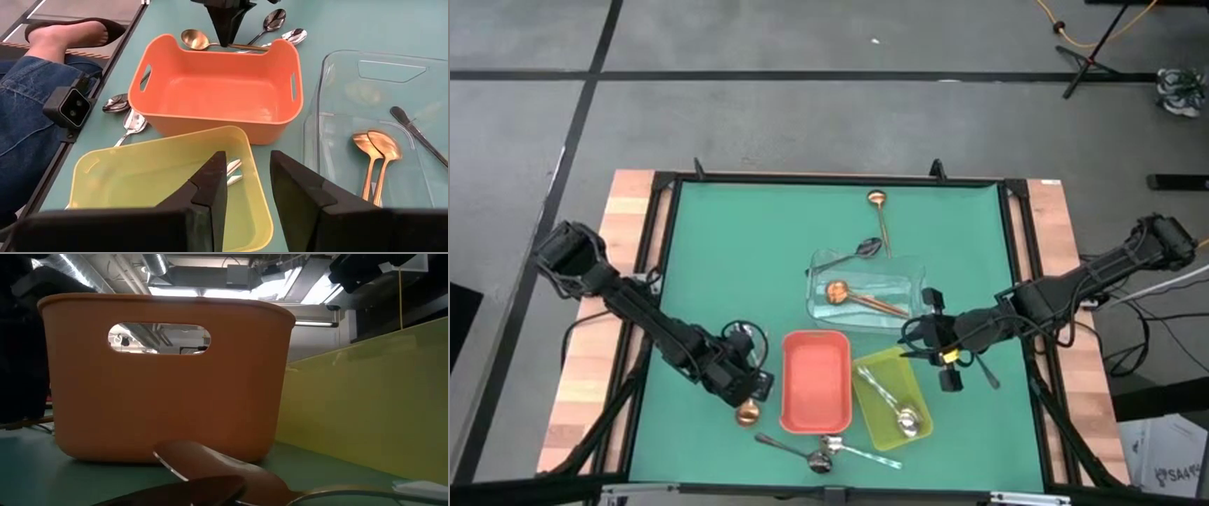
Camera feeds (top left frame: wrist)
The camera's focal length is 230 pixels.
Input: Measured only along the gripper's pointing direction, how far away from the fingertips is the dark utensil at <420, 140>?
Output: 8 in ahead.
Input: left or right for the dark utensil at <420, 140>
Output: Looks like right.
